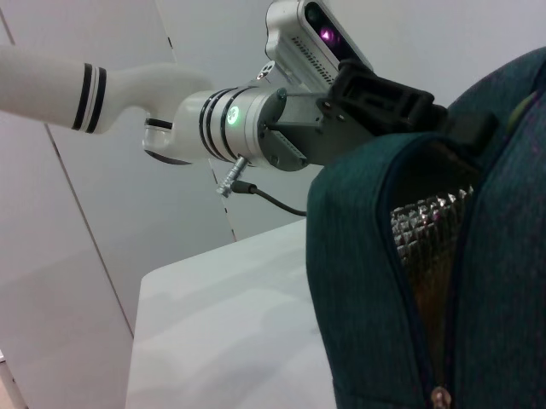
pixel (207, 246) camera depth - 158 centimeters
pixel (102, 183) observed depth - 147 centimeters
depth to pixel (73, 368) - 151 centimeters
